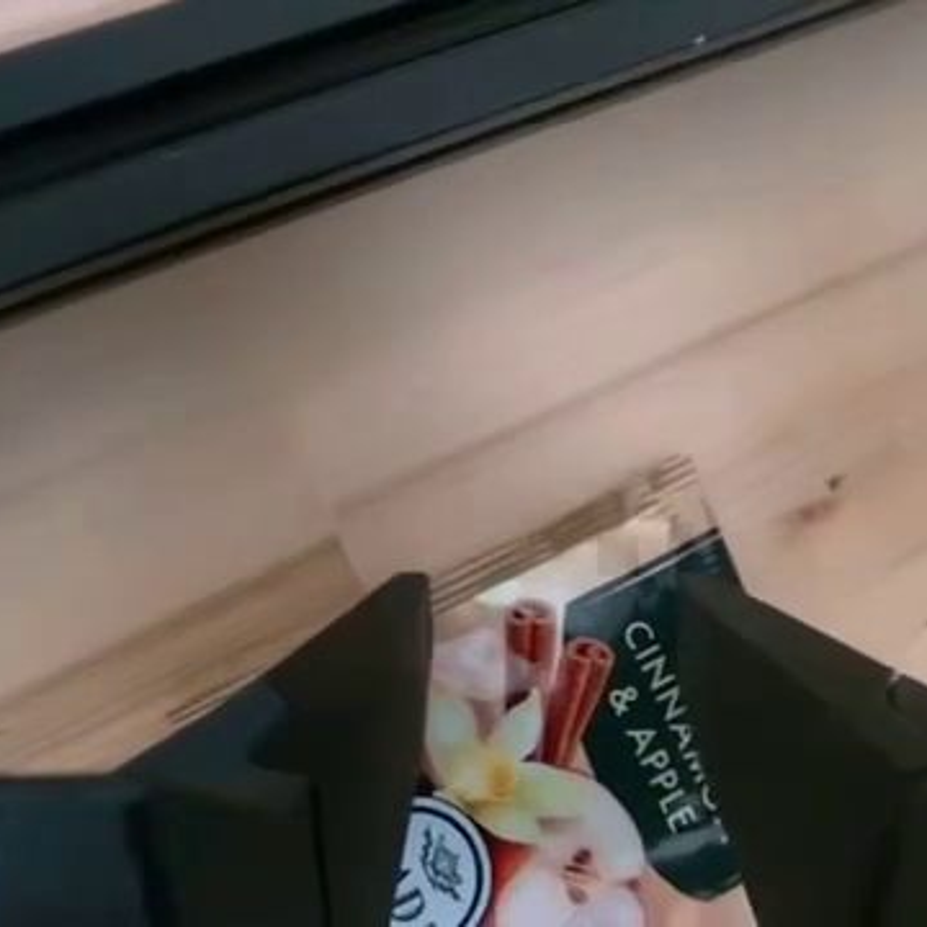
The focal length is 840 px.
Please state the horizontal and vertical adjustment that aligns the gripper's axis with the dark frame rail at (166, 181).
A: right by 43 millimetres, then down by 54 millimetres
B: left by 43 millimetres, then up by 54 millimetres
C: left by 43 millimetres, then down by 54 millimetres
D: right by 43 millimetres, then up by 54 millimetres
B
Please state the horizontal and vertical adjustment that aligns the gripper's axis with the tea packet at (583, 691). Report lengths in mm.
right by 3 millimetres, then down by 8 millimetres
